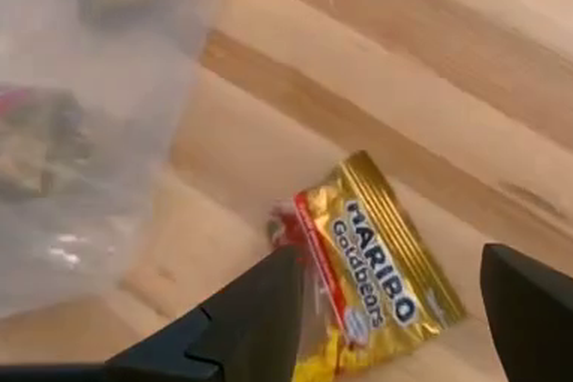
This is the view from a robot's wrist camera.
Prompt: What's the distance from the claw tips to the gold sweet packet at pixel (382,306)?
Response: My estimate: 7.4 cm.

